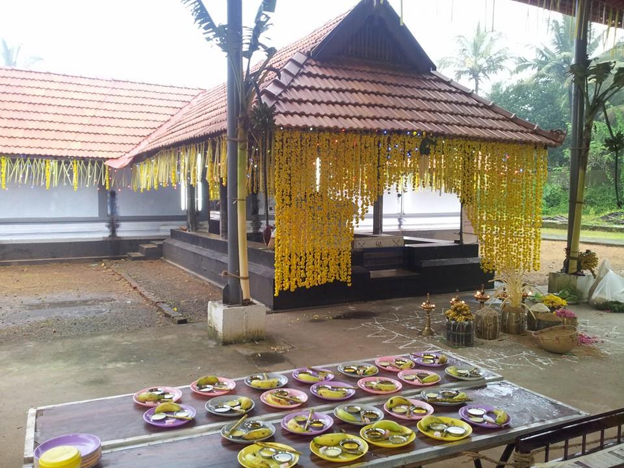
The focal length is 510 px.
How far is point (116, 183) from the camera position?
49.3 ft

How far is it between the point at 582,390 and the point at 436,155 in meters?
4.94

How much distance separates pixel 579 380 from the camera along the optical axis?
5.39 meters

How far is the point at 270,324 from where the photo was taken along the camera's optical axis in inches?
297

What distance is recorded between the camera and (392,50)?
33.8 ft

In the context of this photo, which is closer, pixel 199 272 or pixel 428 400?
pixel 428 400

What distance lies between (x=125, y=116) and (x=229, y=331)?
11871mm

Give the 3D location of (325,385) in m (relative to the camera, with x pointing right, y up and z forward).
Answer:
(0.08, -0.93, 3.11)

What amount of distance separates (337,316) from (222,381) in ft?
16.3

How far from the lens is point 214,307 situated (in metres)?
6.72

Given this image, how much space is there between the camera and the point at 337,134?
310 inches

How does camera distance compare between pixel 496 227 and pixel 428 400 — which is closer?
pixel 428 400

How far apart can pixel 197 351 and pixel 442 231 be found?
12.3 m

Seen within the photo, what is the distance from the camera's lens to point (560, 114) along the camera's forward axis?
32844mm

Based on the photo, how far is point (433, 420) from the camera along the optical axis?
2607 millimetres

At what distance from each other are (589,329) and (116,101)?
49.2 feet

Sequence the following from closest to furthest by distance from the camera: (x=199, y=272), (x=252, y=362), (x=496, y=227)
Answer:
(x=252, y=362), (x=496, y=227), (x=199, y=272)

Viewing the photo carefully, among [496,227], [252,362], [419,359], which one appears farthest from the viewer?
[496,227]

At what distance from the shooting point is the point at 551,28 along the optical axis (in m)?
29.9

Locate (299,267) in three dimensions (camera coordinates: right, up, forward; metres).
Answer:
(-0.20, -0.53, 8.02)

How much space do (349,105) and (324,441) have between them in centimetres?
678

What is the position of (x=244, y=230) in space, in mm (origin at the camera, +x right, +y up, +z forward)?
(-884, 47, 6586)
